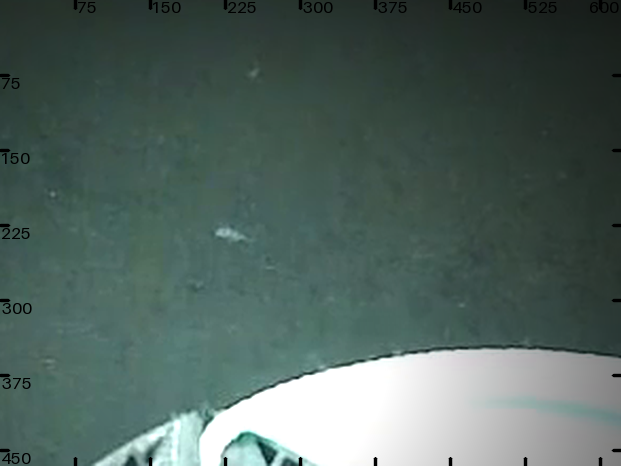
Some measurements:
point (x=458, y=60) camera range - 35.0 centimeters
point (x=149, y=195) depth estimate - 35.8 centimeters
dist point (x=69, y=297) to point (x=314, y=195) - 9.7 centimeters
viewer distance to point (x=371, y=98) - 35.2 centimeters
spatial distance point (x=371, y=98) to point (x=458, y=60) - 3.3 centimeters
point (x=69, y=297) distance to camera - 35.2 centimeters
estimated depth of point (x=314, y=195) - 34.5 centimeters
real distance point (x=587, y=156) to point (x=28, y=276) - 20.4 centimeters
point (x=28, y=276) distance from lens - 35.8 centimeters
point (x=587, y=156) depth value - 32.9 centimeters
